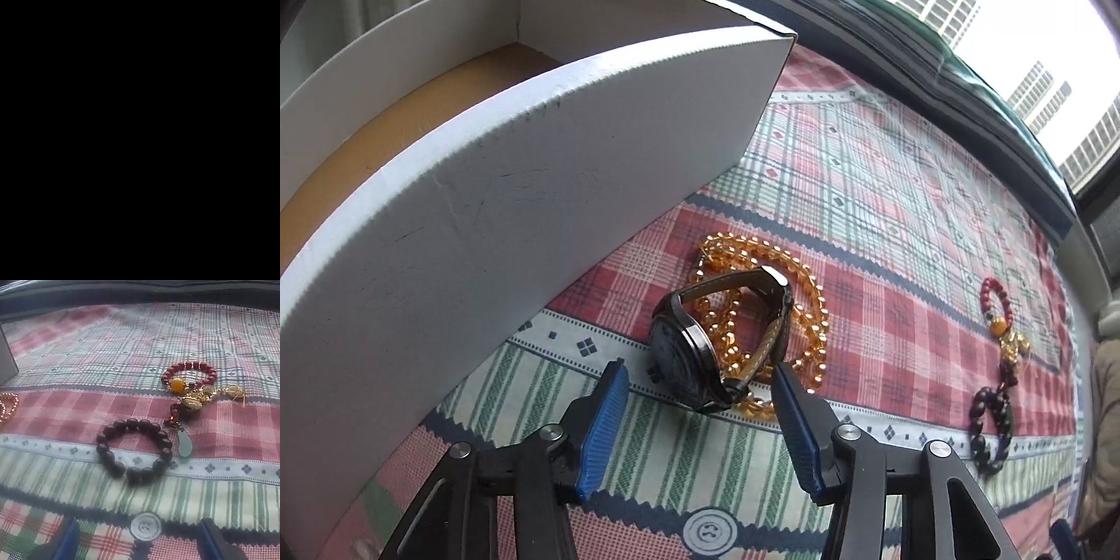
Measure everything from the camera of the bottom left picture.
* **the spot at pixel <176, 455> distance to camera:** 222 millimetres
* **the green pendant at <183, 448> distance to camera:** 222 millimetres
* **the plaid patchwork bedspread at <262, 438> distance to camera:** 222 millimetres
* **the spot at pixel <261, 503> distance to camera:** 173 millimetres
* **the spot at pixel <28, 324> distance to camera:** 580 millimetres
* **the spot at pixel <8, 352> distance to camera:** 363 millimetres
